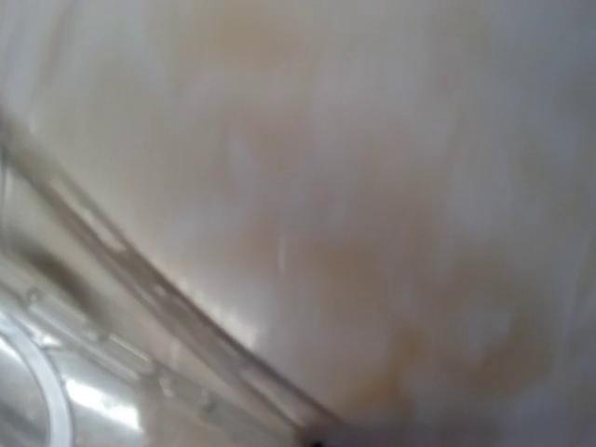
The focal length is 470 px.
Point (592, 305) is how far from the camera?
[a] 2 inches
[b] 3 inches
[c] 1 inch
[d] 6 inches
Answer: [b]
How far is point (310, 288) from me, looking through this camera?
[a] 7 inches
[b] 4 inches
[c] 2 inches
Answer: [b]
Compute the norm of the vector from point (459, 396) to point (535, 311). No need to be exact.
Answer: 1 inch
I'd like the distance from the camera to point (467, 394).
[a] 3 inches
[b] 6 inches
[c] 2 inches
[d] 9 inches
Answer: [a]
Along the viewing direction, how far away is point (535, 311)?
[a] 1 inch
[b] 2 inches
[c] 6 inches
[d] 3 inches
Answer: [d]
